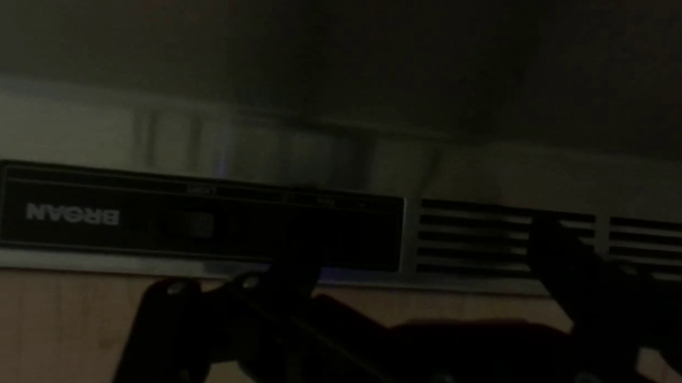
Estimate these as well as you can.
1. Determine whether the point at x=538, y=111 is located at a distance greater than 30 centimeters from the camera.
No
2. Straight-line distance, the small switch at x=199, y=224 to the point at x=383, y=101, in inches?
3.3 inches
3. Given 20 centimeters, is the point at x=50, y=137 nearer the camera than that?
Yes
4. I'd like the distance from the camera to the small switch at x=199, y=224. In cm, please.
14.8 centimeters
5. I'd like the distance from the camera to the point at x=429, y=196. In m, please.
0.164 meters
